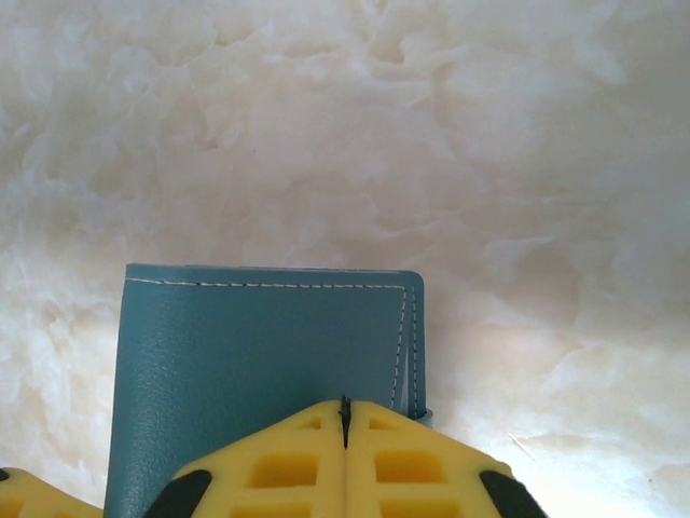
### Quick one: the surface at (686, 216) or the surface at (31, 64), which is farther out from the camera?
the surface at (31, 64)

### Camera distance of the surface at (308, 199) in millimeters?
approx. 169 millimeters

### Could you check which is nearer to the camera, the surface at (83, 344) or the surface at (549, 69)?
the surface at (549, 69)

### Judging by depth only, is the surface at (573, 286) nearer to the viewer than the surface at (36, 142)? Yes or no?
yes

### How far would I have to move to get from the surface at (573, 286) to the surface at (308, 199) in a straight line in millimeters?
approx. 99 millimeters

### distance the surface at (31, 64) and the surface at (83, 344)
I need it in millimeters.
approx. 159 millimeters

